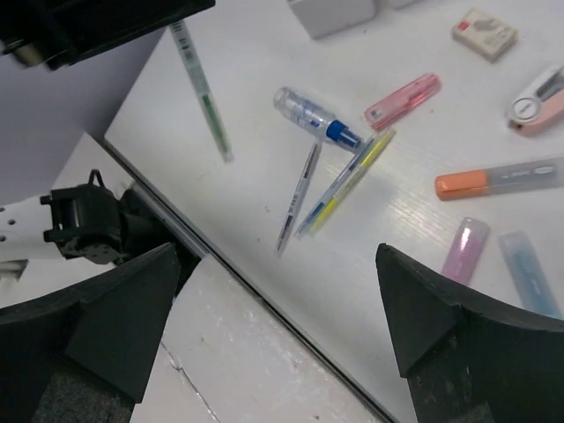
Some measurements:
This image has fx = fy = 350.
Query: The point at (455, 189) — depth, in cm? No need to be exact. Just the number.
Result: 33
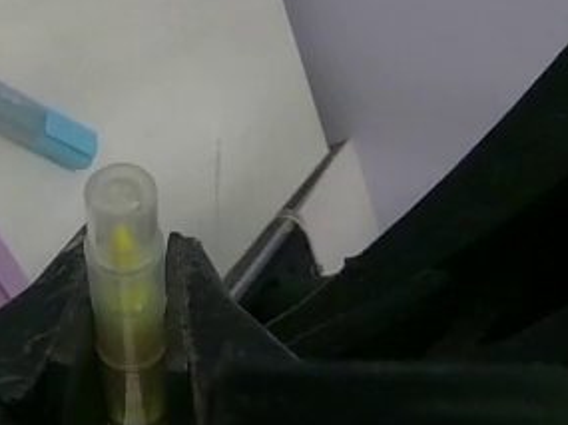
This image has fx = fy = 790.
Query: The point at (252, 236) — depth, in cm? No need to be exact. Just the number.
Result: 61
